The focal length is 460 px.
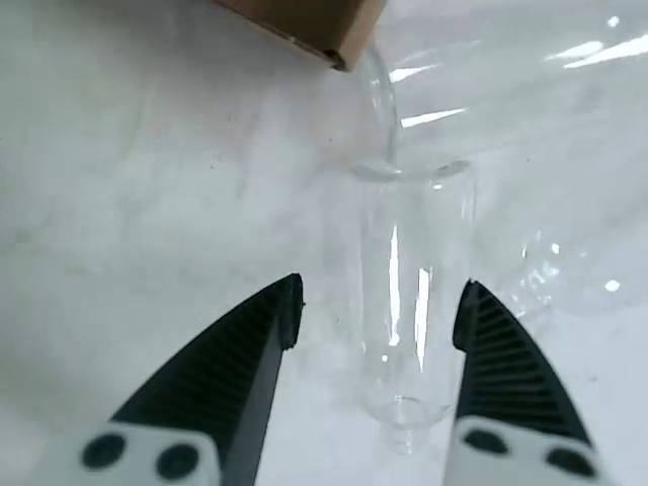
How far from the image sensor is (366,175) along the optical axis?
17.5 centimetres

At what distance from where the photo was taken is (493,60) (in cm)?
16.4

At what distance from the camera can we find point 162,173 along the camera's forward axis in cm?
16.9

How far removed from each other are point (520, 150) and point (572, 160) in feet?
0.070

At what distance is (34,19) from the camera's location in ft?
0.499

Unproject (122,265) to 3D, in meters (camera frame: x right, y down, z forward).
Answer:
(-0.082, 0.009, 0.178)

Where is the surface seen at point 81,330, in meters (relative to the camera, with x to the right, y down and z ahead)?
(-0.102, 0.035, 0.186)

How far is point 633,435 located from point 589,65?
17.0 centimetres

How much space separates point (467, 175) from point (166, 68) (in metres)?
0.117

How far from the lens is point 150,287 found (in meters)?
0.181

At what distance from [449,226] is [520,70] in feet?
0.205

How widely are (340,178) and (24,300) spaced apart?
0.133 metres

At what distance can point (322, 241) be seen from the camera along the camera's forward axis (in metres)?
0.182

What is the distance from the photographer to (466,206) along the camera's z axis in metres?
0.182

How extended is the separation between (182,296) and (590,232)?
167 mm

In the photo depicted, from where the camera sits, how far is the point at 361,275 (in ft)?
0.614

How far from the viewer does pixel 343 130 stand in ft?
0.557

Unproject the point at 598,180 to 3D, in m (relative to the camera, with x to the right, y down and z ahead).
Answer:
(0.105, -0.025, 0.181)
